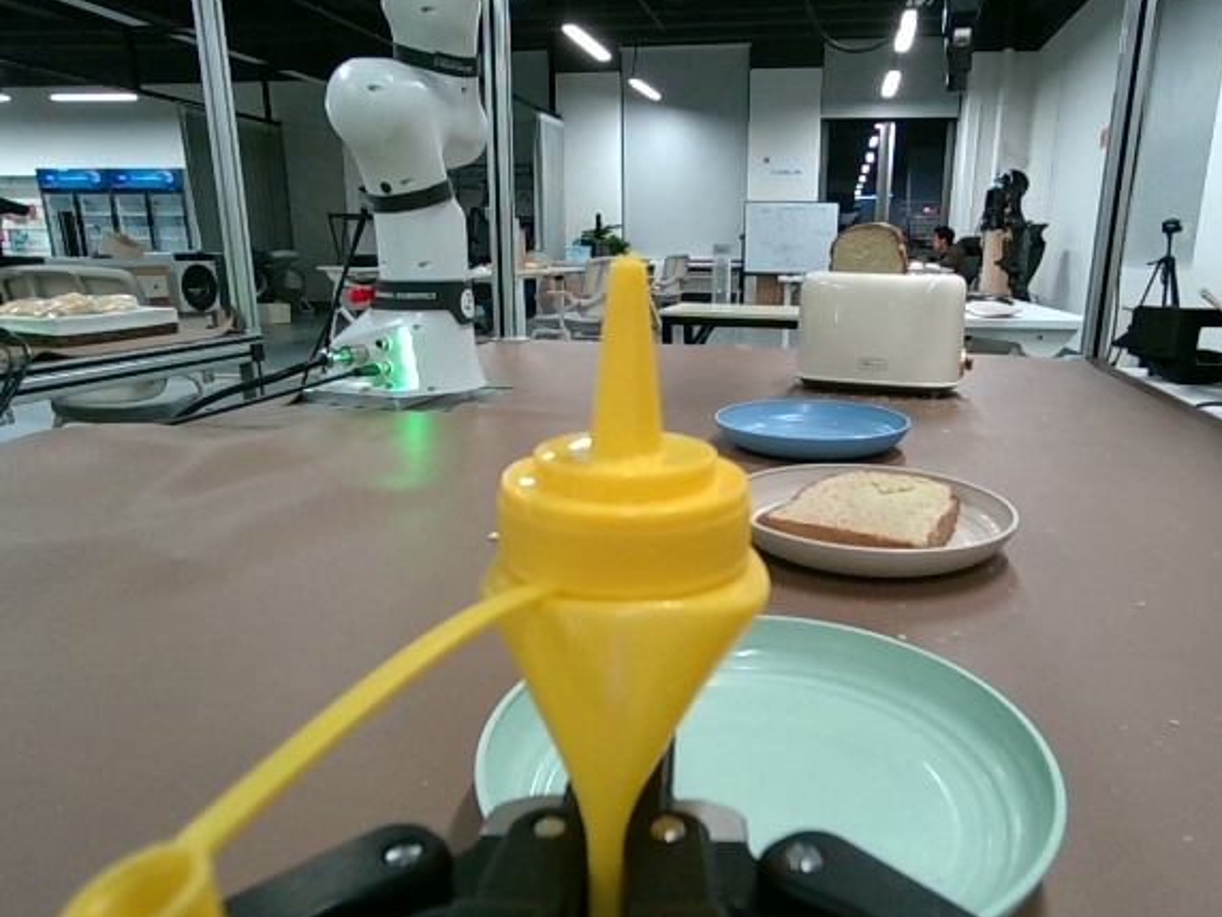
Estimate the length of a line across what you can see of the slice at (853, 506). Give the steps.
True span ≈ 11.9 cm
Edges: (784, 502), (958, 514)
Span in pixels = √((958 − 784)² + (514 − 502)²) = 174 px
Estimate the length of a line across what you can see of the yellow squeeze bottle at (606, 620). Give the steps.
True span ≈ 3.6 cm
Edges: (512, 647), (765, 577)
Span in pixels = √((765 − 512)² + (647 − 577)²) = 263 px
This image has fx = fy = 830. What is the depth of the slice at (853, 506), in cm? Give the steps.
Distance = focal length × true span / span in pixels = 830 × 11.9 / 174 = 56.8 cm
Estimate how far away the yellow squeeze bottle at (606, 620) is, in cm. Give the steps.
Distance = focal length × true span / span in pixels = 830 × 3.6 / 263 = 11.4 cm
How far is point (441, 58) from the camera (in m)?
0.950
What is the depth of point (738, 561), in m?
0.115
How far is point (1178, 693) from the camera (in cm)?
37.5
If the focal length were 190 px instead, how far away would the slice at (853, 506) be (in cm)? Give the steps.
Distance = focal length × true span / span in pixels = 190 × 11.9 / 174 = 13.0 cm
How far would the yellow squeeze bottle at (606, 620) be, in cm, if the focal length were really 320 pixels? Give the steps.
Distance = focal length × true span / span in pixels = 320 × 3.6 / 263 = 4.4 cm
